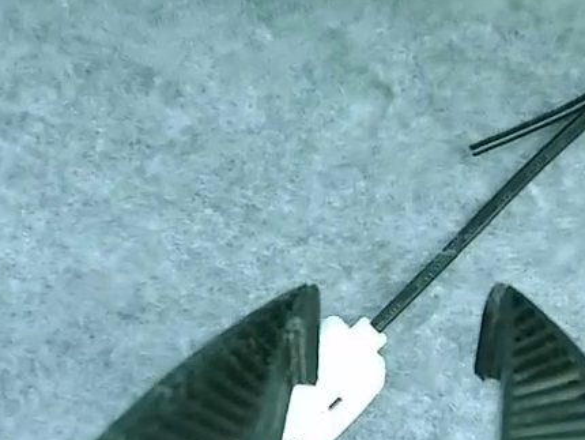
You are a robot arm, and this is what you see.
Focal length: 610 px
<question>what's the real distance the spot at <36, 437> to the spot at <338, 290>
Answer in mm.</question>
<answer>Roughly 127 mm</answer>
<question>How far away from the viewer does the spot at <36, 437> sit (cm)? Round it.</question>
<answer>Roughly 25 cm</answer>
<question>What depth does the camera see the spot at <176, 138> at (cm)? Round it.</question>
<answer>Roughly 21 cm</answer>
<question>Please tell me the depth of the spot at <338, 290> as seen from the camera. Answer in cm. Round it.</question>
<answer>Roughly 22 cm</answer>
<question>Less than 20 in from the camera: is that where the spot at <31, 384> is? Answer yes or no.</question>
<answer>Yes</answer>
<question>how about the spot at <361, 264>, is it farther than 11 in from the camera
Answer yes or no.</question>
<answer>No</answer>
